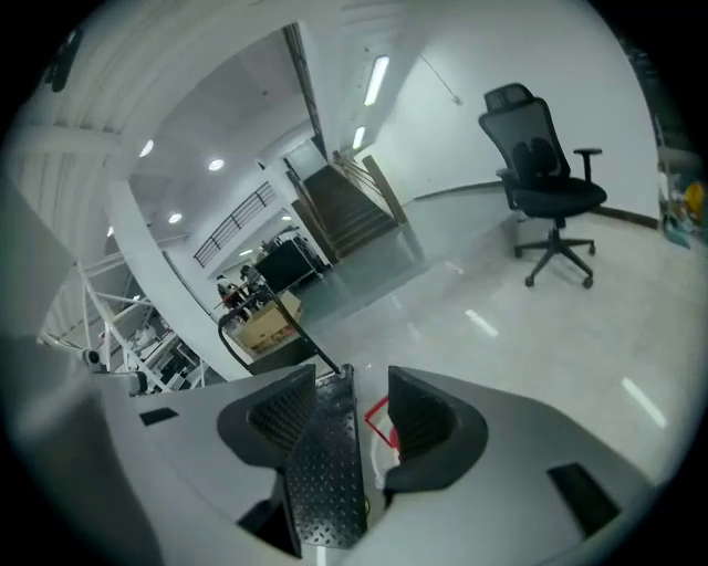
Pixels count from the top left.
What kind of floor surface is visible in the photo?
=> The floor is smooth, pale and glossy, with reflections of the lights.
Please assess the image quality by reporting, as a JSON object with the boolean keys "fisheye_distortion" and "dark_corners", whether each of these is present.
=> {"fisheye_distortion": true, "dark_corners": true}
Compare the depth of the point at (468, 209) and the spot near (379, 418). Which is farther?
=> the point at (468, 209)
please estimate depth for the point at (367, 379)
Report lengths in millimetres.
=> about 989mm
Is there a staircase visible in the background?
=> Yes, a staircase is visible in the background.
